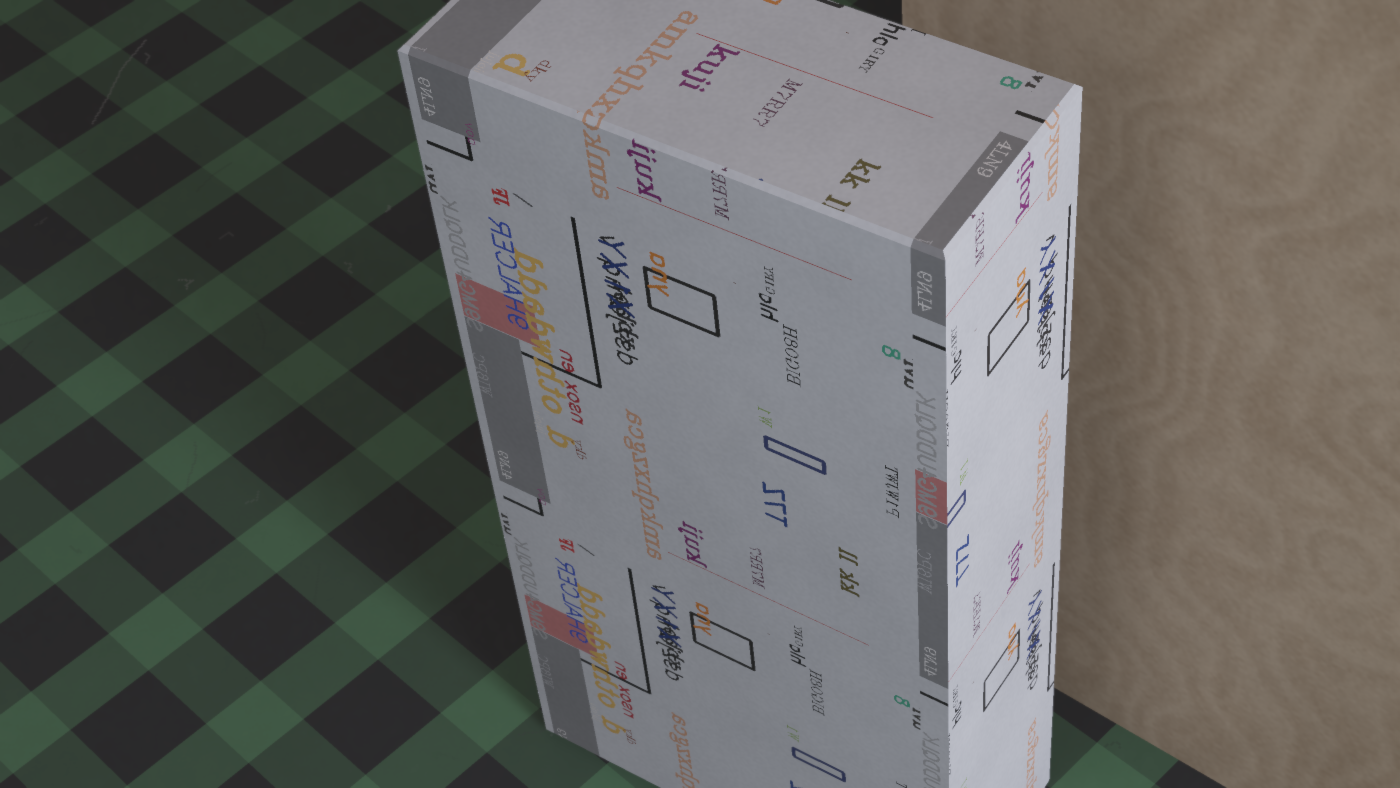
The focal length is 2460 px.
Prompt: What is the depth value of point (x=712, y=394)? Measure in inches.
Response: 13.8

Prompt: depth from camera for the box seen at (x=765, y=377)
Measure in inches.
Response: 13.4

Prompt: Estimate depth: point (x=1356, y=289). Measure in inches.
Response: 13.3

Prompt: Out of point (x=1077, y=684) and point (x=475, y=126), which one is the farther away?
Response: point (x=1077, y=684)

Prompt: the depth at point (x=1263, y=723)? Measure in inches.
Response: 16.5

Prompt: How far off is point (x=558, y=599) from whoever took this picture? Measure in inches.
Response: 16.6

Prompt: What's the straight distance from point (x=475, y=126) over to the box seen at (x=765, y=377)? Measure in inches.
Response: 2.1

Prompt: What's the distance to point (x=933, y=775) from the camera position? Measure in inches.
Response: 15.3

